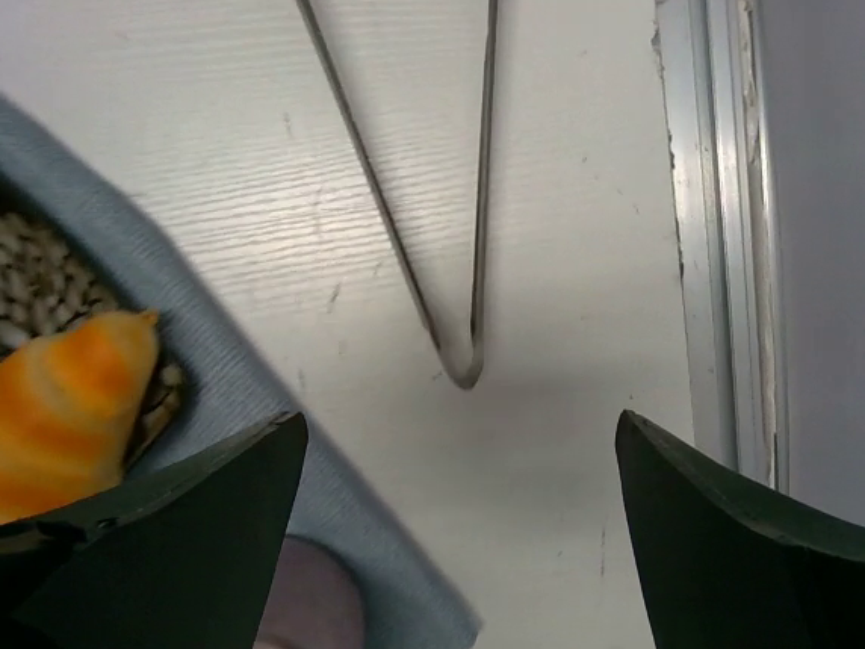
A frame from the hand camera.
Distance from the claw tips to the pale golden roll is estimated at 6 inches.
